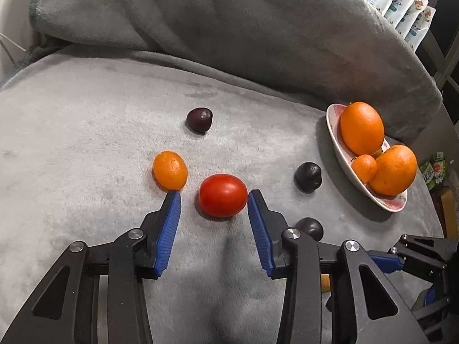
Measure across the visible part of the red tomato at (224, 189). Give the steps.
Physical size ≈ 3.1 cm
Opposite edges: (215, 218), (229, 174)
Size in pixels = √((229 - 215)² + (218 - 174)²) = 46 px
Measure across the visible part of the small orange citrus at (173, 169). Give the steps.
Physical size ≈ 2.5 cm
Opposite edges: (151, 171), (187, 169)
Size in pixels = √((187 - 151)² + (171 - 169)²) = 36 px
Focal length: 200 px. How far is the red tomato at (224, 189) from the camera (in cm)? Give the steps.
Distance = focal length · physical size / size in pixels = 200 · 3.1 / 46 = 13.5 cm
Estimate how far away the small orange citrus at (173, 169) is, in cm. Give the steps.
Distance = focal length · physical size / size in pixels = 200 · 2.5 / 36 = 13.9 cm
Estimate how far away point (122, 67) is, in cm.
21.1
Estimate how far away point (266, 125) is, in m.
0.22
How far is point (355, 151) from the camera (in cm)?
22.9
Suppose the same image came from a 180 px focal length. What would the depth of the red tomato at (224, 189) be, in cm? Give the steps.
Distance = focal length · physical size / size in pixels = 180 · 3.1 / 46 = 12.1 cm
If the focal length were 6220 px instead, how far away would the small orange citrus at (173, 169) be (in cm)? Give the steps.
Distance = focal length · physical size / size in pixels = 6220 · 2.5 / 36 = 431.9 cm
